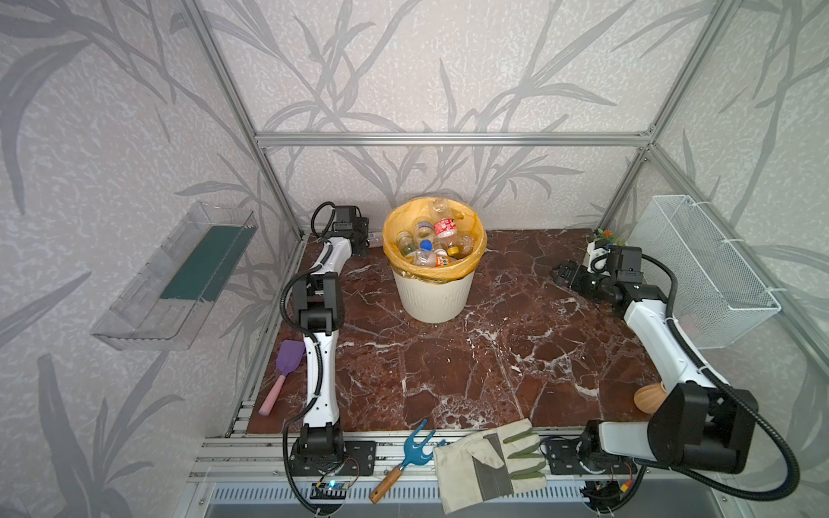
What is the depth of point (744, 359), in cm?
69.9
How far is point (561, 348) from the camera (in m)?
0.933
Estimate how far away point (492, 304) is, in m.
1.027
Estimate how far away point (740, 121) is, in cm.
71.0
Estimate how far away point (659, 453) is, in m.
0.448
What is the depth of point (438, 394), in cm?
84.8
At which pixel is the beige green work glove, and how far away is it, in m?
(508, 458), 0.741 m
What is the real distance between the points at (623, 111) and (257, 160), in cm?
110.5
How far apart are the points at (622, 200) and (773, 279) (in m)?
0.548
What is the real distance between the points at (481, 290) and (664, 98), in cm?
75.6
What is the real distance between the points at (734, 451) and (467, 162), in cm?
90.1
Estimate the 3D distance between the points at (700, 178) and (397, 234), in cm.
80.8
